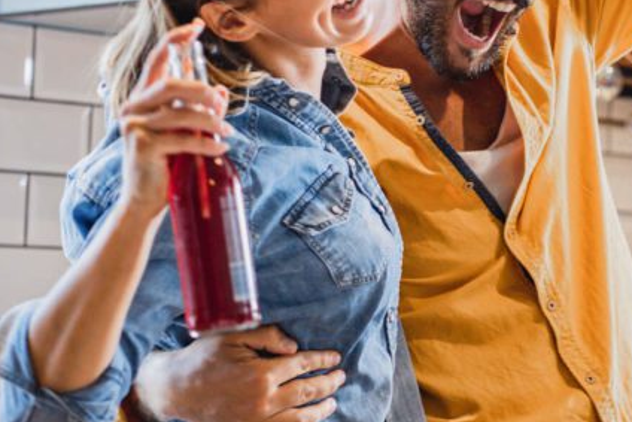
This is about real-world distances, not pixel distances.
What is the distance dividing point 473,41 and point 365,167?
265 mm

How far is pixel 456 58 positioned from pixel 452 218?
16 cm

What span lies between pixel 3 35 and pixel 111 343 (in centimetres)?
153

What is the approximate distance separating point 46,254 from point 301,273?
1.38 meters

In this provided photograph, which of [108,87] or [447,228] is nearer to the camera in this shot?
[108,87]

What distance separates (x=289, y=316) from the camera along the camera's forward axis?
130 cm

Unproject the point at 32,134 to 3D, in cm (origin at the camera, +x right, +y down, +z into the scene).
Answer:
(-42, -11, 260)

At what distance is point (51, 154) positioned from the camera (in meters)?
2.61

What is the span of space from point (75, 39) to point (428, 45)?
3.56 feet

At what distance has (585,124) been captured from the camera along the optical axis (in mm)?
1720

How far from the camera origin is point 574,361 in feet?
5.17

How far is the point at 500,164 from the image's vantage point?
1.64 m

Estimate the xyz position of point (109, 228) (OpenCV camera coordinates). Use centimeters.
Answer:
(-12, 1, 106)

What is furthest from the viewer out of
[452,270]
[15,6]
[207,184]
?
[15,6]

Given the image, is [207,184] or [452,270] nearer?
[207,184]

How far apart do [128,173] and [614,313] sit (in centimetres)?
71

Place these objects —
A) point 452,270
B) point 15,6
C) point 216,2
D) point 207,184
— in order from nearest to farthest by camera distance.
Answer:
point 207,184 < point 216,2 < point 452,270 < point 15,6

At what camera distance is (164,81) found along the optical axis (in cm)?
101

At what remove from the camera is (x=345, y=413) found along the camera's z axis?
136cm

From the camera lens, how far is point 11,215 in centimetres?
258

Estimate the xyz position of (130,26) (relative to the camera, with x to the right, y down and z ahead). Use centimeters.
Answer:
(-14, -14, 130)

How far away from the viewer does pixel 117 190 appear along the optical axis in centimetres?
118
